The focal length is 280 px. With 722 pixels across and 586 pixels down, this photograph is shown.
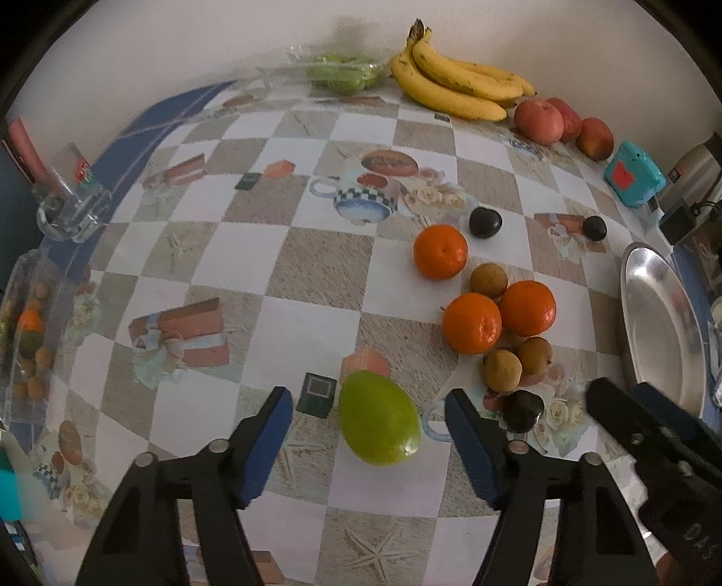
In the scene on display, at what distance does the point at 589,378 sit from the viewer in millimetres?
165

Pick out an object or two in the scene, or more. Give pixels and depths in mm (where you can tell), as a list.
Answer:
- bananas (455,85)
- checked tablecloth (316,279): 186 mm
- green mango (381,417): 128 mm

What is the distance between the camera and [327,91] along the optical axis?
0.300 metres

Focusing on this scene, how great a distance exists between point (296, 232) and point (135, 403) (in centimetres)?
18.3

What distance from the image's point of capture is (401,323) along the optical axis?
6.94 inches

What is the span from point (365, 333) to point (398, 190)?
0.130 metres

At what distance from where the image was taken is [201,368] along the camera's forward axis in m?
0.159

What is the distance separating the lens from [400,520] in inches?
5.16

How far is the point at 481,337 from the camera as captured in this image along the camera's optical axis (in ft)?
0.482

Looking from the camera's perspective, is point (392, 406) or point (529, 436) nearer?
point (392, 406)

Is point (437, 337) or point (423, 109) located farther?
point (423, 109)

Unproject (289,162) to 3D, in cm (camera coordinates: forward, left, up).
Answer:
(23.2, 7.4, 15.1)

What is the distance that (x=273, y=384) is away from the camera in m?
0.158

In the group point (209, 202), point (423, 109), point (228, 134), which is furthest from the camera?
point (423, 109)

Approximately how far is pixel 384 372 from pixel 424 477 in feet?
0.227

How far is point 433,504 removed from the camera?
135mm

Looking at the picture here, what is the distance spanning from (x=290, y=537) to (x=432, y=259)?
0.195 metres

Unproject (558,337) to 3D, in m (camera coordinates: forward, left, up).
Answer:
(0.177, -0.149, -0.015)
